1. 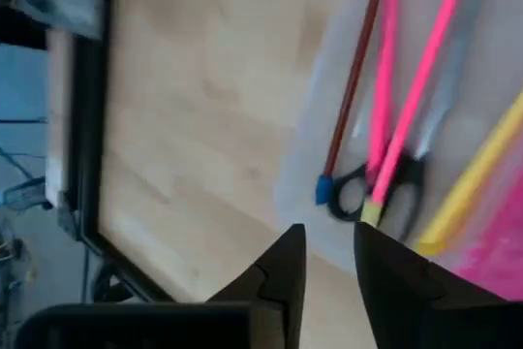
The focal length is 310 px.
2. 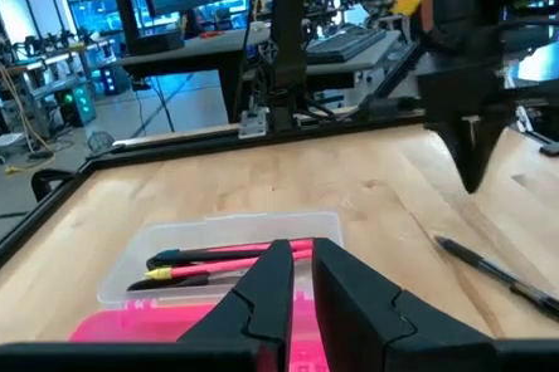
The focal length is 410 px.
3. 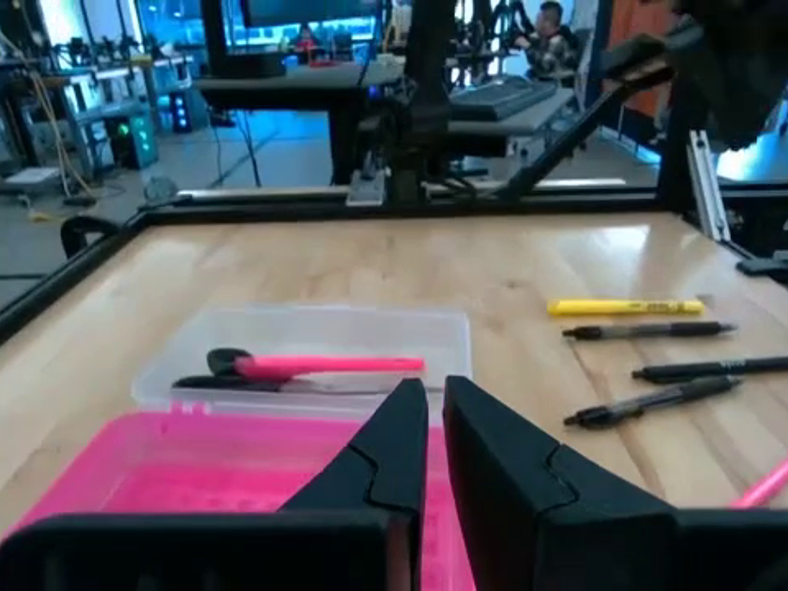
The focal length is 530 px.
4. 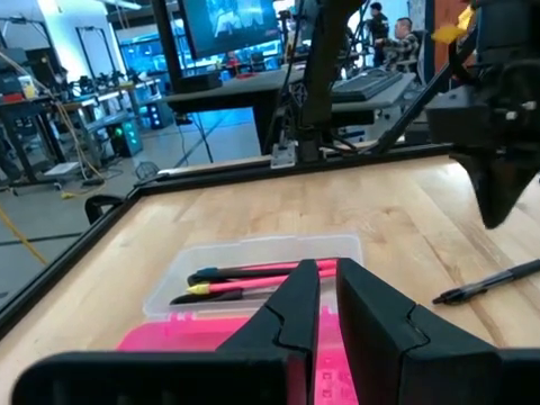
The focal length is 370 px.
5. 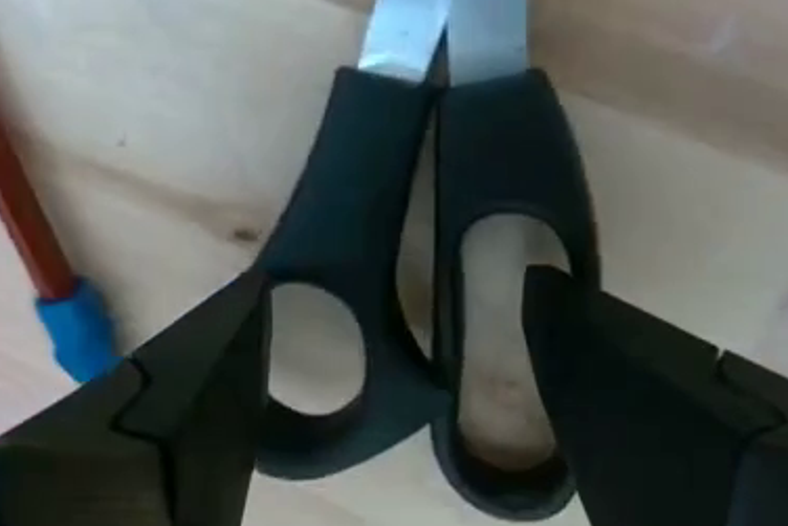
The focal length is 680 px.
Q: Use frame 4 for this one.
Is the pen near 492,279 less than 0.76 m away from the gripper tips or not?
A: yep
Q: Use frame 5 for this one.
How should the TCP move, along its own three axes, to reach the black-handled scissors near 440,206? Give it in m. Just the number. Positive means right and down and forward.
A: 0.007, -0.014, 0.001
